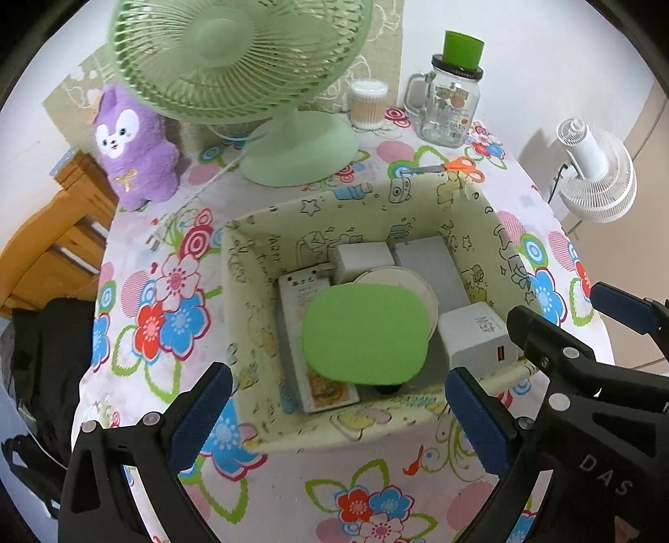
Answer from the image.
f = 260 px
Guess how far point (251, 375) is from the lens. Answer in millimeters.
140 mm
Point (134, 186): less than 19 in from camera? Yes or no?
Yes
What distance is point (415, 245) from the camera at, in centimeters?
22.2 cm
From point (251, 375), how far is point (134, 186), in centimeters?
35.2 cm
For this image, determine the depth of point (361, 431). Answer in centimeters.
11.7 cm
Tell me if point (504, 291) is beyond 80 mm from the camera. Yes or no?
Yes
